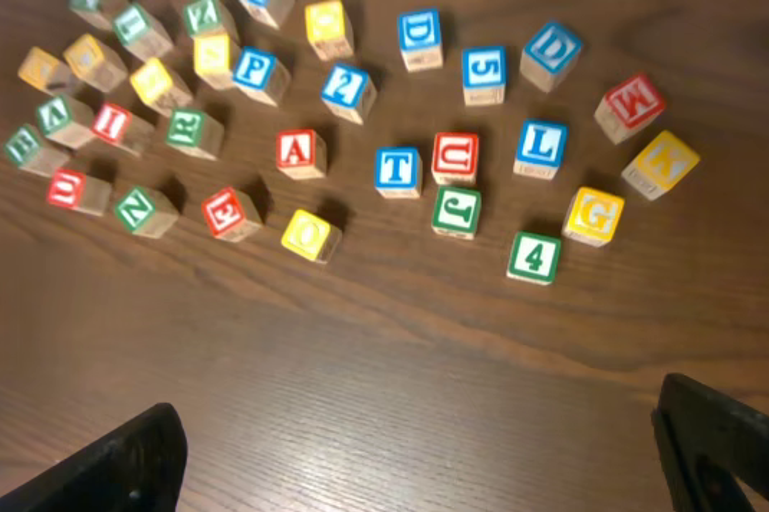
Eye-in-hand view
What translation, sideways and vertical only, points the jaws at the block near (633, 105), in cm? right by 15.3 cm and up by 3.4 cm
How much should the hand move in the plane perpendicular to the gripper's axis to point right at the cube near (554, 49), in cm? right by 10.4 cm and up by 6.8 cm
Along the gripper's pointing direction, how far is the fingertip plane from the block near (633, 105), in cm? 25.6 cm
